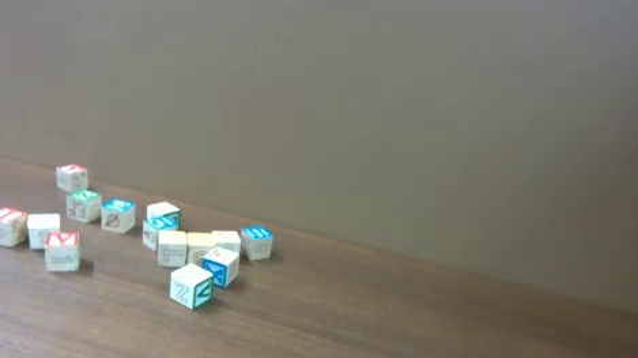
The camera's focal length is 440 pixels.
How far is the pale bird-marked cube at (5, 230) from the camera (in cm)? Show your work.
Real span ≈ 4.0 cm
Opposite edges: (5, 208), (5, 245)
Span in the image = 245 − 208 = 37 px
Distance from the camera = focal length × real span / span in the image = 440 × 4.0 / 37 = 47.6 cm
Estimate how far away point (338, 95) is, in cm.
57.0
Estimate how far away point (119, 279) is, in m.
0.456
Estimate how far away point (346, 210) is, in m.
0.630
